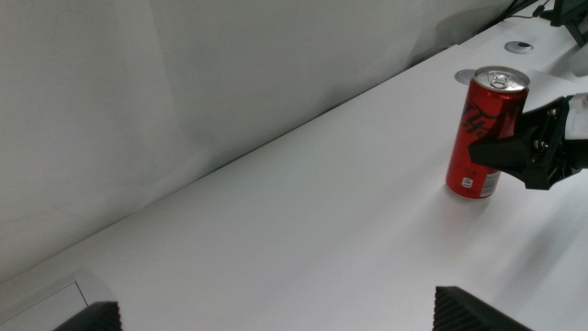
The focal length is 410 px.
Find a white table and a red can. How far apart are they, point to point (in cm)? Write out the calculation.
White table: at (303, 221), depth: about 46.7 cm
Red can: at (482, 133), depth: about 41.6 cm
Difference in the image plane: about 20.1 cm
Depth difference = 46.7 - 41.6 = 5.1 cm
Distance = sqrt(difference in the image plane^2 + depth difference^2) = sqrt(20.1^2 + 5.1^2) = 20.7 cm
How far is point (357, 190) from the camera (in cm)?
48.8
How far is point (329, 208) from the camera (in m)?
0.474
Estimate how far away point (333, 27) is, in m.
0.563
